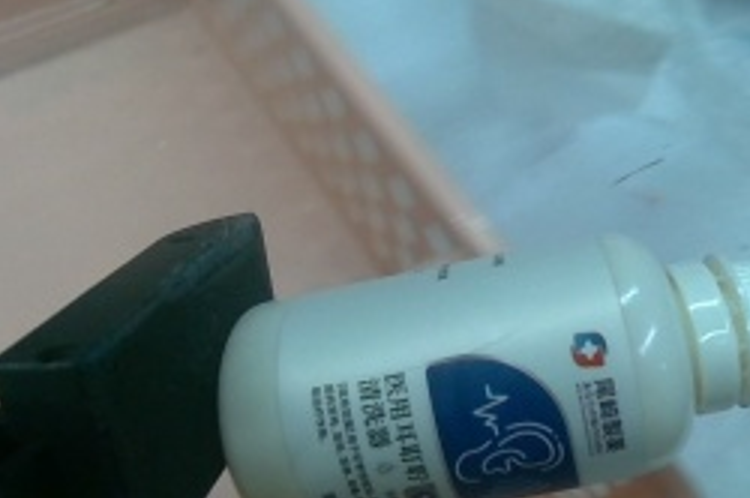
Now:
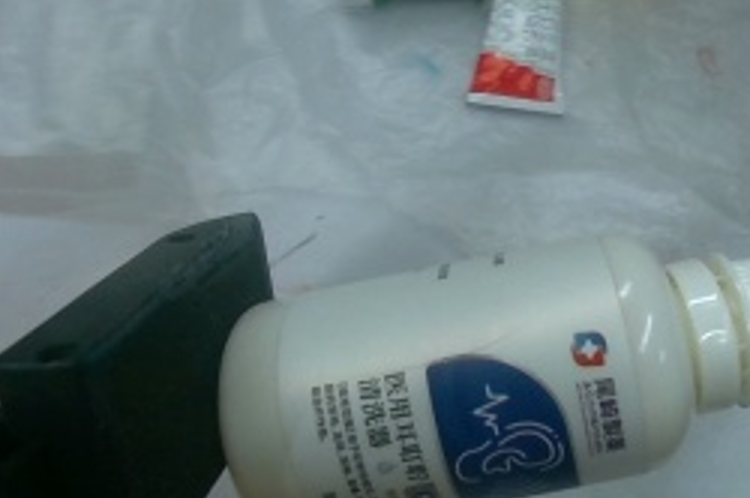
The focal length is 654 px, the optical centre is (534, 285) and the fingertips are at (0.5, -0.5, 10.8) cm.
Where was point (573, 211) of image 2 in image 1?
out of view
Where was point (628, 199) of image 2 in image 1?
out of view
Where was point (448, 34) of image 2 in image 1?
out of view
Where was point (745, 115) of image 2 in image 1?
out of view
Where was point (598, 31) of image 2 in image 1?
out of view
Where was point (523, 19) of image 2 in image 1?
out of view
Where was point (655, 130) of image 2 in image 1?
out of view
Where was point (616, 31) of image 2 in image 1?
out of view
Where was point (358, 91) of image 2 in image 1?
[702, 51]
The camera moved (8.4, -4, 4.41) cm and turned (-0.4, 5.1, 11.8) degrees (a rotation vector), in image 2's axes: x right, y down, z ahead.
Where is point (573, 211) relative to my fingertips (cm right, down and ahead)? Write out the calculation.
Same point in image 1: out of view, so can't triangulate
Estimated depth ≈ 21.4 cm
Right of the camera = (x - centre x) × depth / focal length = (573 - 534) × 21.4 / 654 = 1.3 cm
Down from the camera = (y - centre y) × depth / focal length = (211 - 285) × 21.4 / 654 = -2.4 cm
Offset = (right, down, depth) - fingertips = (1.3, -2.4, 21.4) - (0.5, -0.5, 10.8) = (0.8, -1.9, 10.6) cm
Between the fingers? no
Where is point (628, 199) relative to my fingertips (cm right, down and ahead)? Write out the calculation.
Same point in image 1: out of view, so can't triangulate
Estimated depth ≈ 21.8 cm
Right of the camera = (x - centre x) × depth / focal length = (628 - 534) × 21.8 / 654 = 3.1 cm
Down from the camera = (y - centre y) × depth / focal length = (199 - 285) × 21.8 / 654 = -2.9 cm
Offset = (right, down, depth) - fingertips = (3.1, -2.9, 21.8) - (0.5, -0.5, 10.8) = (2.6, -2.4, 11.0) cm
Between the fingers? no
